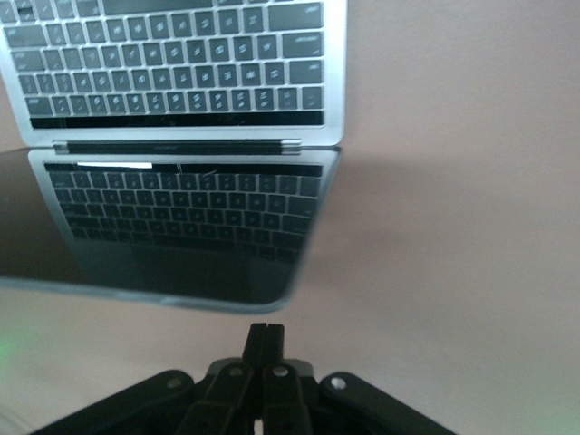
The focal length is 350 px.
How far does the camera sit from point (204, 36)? I'd say 26.5 cm.
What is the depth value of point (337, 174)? 29.1 cm from the camera.
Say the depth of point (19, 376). That's 47.5 cm.
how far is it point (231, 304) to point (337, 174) Roughly 20.3 cm.
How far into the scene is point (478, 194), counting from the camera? The camera is 27.5 cm from point (478, 194).
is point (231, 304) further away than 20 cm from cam No.
